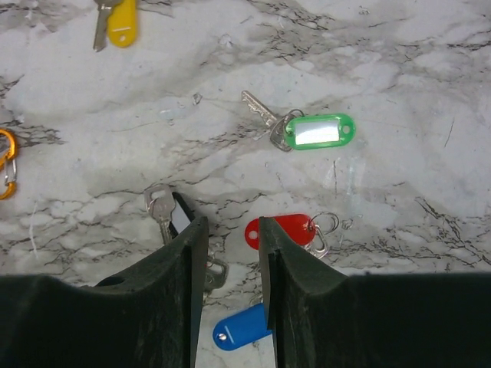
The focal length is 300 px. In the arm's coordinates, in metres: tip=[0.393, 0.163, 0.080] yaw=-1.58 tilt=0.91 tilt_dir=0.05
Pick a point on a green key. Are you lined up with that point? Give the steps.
Green key: at (311, 132)
Where the gripper would land if lowered vertically: (242, 214)
Error right in the picture ≈ 0.048 m
Error up in the picture ≈ 0.056 m
Picture right, in the arm's axes = (cos(yaw), sin(yaw)) = (cos(-1.58), sin(-1.58)) = (-0.009, -1.000)
Picture up, in the arm's axes = (-sin(yaw), cos(yaw)) = (1.000, -0.009)
Move = error right × picture right + error up × picture up = 0.048 × (-0.009, -1.000) + 0.056 × (1.000, -0.009) = (0.056, -0.049) m
Goal = tip + move = (0.393, 0.163) + (0.056, -0.049) = (0.449, 0.114) m
Distance to move = √(0.056² + (-0.049)²) = 0.074 m
Lined up (within 0.02 m)? 0.074 ≥ 0.02, so no
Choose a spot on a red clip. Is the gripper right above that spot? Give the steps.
Red clip: at (299, 226)
Where the gripper would land if lowered vertically: (242, 214)
Error right in the picture ≈ 0.039 m
Error up in the picture ≈ -0.009 m
Picture right, in the arm's axes = (cos(yaw), sin(yaw)) = (cos(-1.58), sin(-1.58)) = (-0.009, -1.000)
Picture up, in the arm's axes = (-sin(yaw), cos(yaw)) = (1.000, -0.009)
Move = error right × picture right + error up × picture up = 0.039 × (-0.009, -1.000) + (-0.009) × (1.000, -0.009) = (-0.009, -0.039) m
Goal = tip + move = (0.393, 0.163) + (-0.009, -0.039) = (0.384, 0.124) m
Distance to move = √((-0.009)² + (-0.039)²) = 0.040 m
Lined up (within 0.02 m)? 0.040 ≥ 0.02, so no
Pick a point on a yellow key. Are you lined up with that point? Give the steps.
Yellow key: at (121, 22)
Where the gripper would land if lowered vertically: (242, 214)
Error right in the picture ≈ -0.084 m
Error up in the picture ≈ 0.136 m
Picture right, in the arm's axes = (cos(yaw), sin(yaw)) = (cos(-1.58), sin(-1.58)) = (-0.009, -1.000)
Picture up, in the arm's axes = (-sin(yaw), cos(yaw)) = (1.000, -0.009)
Move = error right × picture right + error up × picture up = -0.084 × (-0.009, -1.000) + 0.136 × (1.000, -0.009) = (0.137, 0.083) m
Goal = tip + move = (0.393, 0.163) + (0.137, 0.083) = (0.530, 0.246) m
Distance to move = √(0.137² + 0.083²) = 0.160 m
Lined up (within 0.02 m)? 0.160 ≥ 0.02, so no
